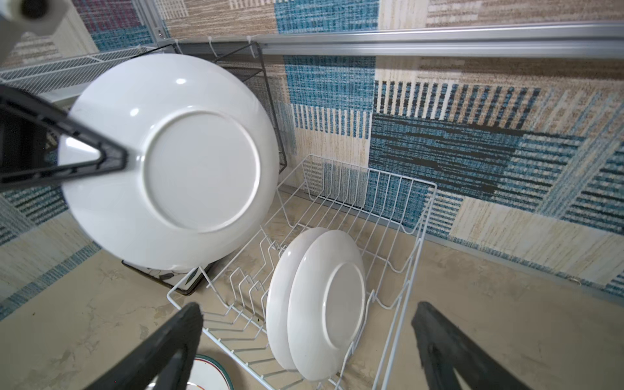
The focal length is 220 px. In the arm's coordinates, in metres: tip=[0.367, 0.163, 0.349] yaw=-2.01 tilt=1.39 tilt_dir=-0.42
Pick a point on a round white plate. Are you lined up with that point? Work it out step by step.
Round white plate: at (170, 213)
Where the gripper would land if lowered vertically: below the image
Offset right in the image ≈ -0.124 m
Offset up in the image ≈ 0.100 m
Image right, in the arm's axes = (cos(yaw), sin(yaw)) = (cos(-2.01), sin(-2.01)) = (-0.425, -0.905)
Image up, in the arm's axes = (-sin(yaw), cos(yaw)) = (0.905, -0.425)
Move = offset right × image right + offset up × image up = -0.124 × (-0.425, -0.905) + 0.100 × (0.905, -0.425) = (0.143, 0.070) m
New position = tip + move = (0.367, 0.163) + (0.143, 0.070) = (0.510, 0.233) m
Distance to move = √(0.143² + 0.070²) = 0.159 m
Lined up (within 0.02 m)? 0.159 ≥ 0.02, so no
